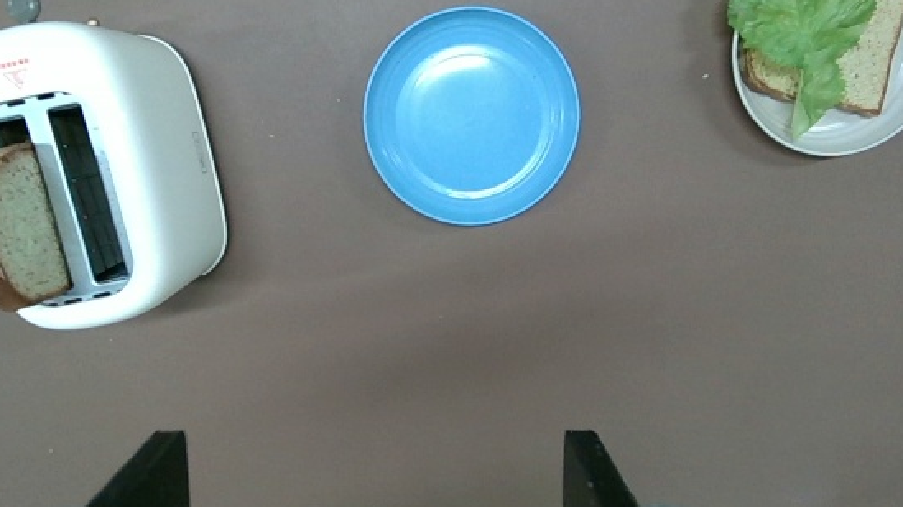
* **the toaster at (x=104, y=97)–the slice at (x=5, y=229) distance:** 109 millimetres
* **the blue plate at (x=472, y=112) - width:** 198 millimetres
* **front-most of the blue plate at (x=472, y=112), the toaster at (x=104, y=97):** the toaster
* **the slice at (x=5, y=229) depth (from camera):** 408 millimetres
